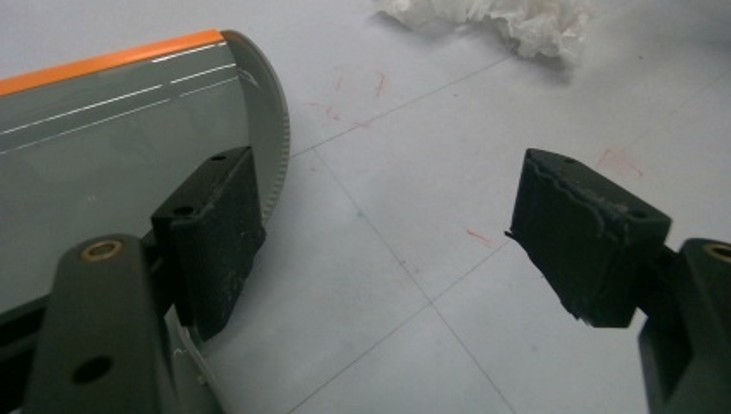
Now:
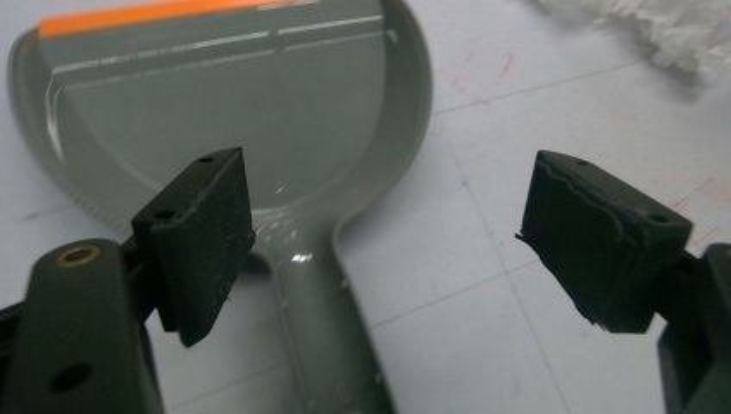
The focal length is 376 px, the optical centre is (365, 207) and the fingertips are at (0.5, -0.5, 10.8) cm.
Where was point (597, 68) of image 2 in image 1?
[470, 70]
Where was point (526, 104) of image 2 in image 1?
[409, 117]
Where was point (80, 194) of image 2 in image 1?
out of view
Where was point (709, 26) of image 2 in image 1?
[554, 13]
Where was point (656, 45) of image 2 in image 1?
[516, 39]
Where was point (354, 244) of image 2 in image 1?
[240, 319]
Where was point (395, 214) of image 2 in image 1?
[285, 269]
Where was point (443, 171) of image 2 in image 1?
[334, 206]
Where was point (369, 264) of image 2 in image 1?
[263, 339]
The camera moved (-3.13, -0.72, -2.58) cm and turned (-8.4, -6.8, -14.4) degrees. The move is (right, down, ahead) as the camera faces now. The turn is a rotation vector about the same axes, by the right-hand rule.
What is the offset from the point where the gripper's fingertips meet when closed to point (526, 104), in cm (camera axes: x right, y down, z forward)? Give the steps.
In image 1: (409, 117)
Lens distortion: small
Without the rotation = (409, 117) rotated by (8.4, 6.8, 14.4) degrees = (488, 74)
Parallax in x = 488 - 526 = -38 px
Pixels from centre = 488 - 365 = 123 px
Depth = (focal length · move right - pixels from centre · move ahead) / parallax = (376 · (-3.13) - 123 · (-2.58)) / (-38) = (-1176.88 - (-317.34)) / (-38) = -859.54 / (-38) = 22.6 cm
Right of the camera = (x - centre x) · depth / focal length = (526 - 365) · 22.6 / 376 = 9.7 cm
Down from the camera = (y - centre y) · depth / focal length = (104 - 207) · 22.6 / 376 = -6.2 cm
From the fingertips = (right, down, depth) - fingertips = (9.7, -6.2, 22.6) - (0.5, -0.5, 10.8) = (9.2, -5.7, 11.8) cm
Between the fingers? no
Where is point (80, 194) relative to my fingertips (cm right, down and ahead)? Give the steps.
In image 1: out of view, so can't triangulate
Depth ≈ 16.1 cm
Right of the camera ≈ -12.4 cm
Down from the camera ≈ -0.6 cm
From the fingertips = (right, down, depth) - fingertips = (-12.4, -0.6, 16.1) - (0.5, -0.5, 10.8) = (-12.9, -0.1, 5.3) cm
Between the fingers? no
